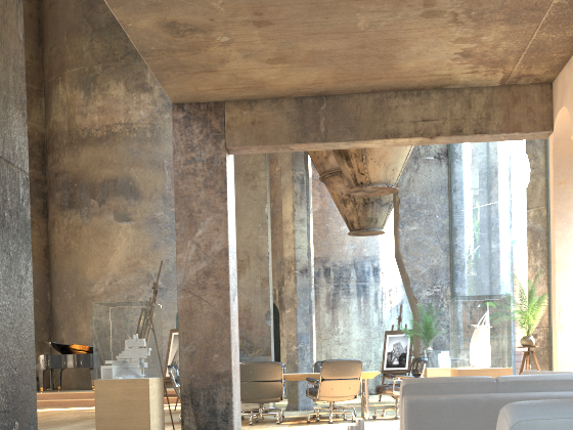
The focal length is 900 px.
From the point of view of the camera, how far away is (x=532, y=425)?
5.48 feet

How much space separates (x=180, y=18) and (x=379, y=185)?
7.11 meters

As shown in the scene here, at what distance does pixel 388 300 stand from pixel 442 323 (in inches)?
297

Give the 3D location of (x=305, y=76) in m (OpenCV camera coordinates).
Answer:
(0.19, -1.42, 9.93)

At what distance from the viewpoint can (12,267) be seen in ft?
11.7

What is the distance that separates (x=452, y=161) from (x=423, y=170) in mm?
10351

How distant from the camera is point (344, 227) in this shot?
23.9 metres

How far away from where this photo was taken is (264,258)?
17.4m

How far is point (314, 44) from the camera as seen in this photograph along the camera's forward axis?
29.6ft

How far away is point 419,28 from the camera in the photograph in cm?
871

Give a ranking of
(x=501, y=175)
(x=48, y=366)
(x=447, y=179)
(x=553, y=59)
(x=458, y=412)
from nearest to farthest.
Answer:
(x=458, y=412)
(x=553, y=59)
(x=447, y=179)
(x=48, y=366)
(x=501, y=175)

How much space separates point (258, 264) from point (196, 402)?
734 cm

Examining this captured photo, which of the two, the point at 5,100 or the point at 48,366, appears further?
the point at 48,366

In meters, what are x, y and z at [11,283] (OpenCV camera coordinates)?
(-1.08, 0.26, 3.53)

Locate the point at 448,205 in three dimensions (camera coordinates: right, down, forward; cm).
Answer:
(295, -15, 1682)

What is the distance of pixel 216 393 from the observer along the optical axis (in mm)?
10151

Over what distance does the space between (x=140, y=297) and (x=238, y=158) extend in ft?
25.2

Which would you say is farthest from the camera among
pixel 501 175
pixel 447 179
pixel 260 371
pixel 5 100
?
pixel 501 175

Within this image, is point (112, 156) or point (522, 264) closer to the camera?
point (112, 156)

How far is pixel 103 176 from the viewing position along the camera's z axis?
80.7ft

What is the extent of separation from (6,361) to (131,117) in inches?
860

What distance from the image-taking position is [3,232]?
11.5ft
